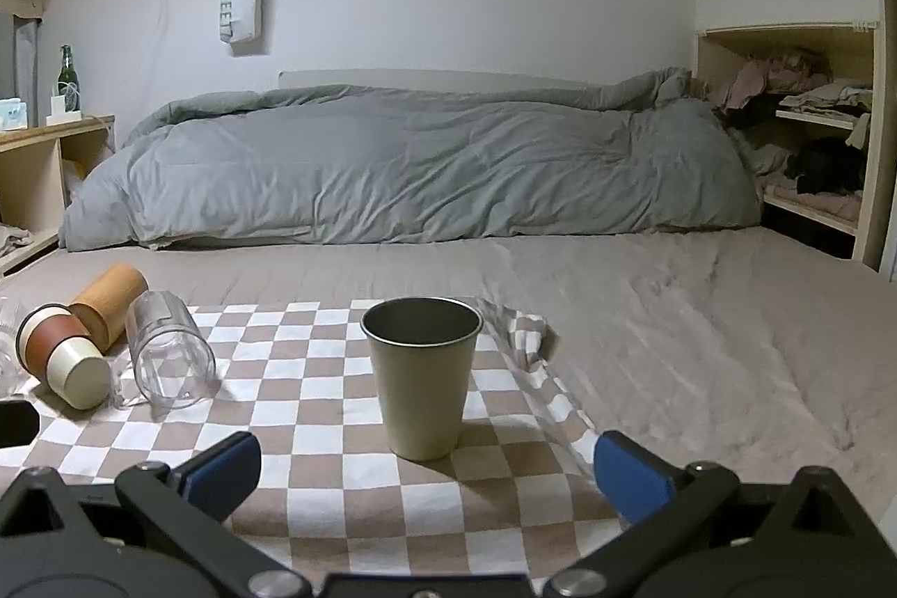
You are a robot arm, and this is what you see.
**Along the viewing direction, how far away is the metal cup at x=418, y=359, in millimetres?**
That's 324 millimetres.

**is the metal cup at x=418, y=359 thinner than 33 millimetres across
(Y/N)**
N

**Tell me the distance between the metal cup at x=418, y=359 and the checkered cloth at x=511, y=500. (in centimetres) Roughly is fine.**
approx 12 centimetres

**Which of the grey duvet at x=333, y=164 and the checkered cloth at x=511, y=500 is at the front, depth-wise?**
The checkered cloth is nearer the lens.

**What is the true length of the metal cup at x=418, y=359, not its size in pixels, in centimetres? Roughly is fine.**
around 12 centimetres

